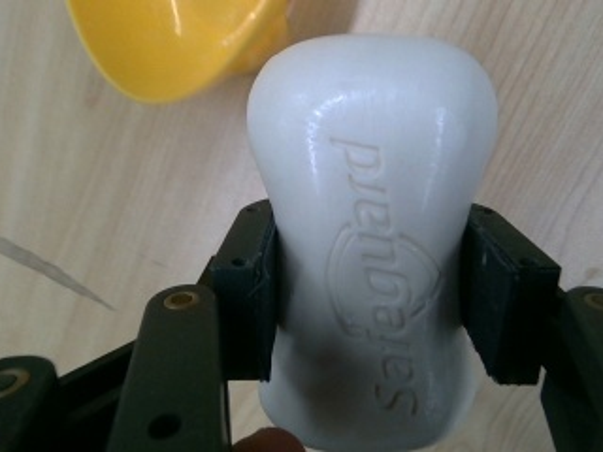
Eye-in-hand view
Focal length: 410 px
Q: What's the distance from my viewpoint to the surface at (402,341) (centimetres)?
A: 7.4 cm
Q: What's the distance from my viewpoint to the surface at (83,63) (centimetres)?
A: 18.8 cm
Q: What's the distance from my viewpoint to the surface at (377,95) (centimetres)?
A: 6.4 cm
